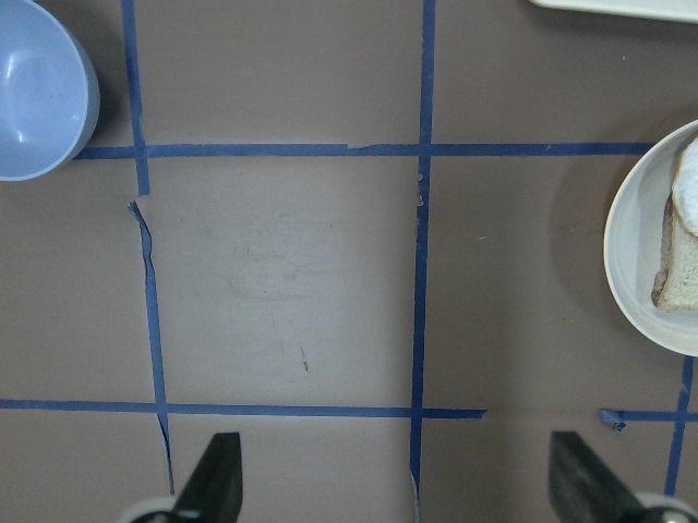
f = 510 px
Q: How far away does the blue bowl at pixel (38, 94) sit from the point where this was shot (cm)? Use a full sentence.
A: The camera's distance to the blue bowl at pixel (38, 94) comes out to 41.4 centimetres.
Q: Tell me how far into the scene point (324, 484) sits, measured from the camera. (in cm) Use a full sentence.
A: Measured from the camera, point (324, 484) is 48.7 centimetres away.
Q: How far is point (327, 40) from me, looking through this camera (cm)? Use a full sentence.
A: Along the camera's viewing axis, point (327, 40) is 40.5 centimetres out.
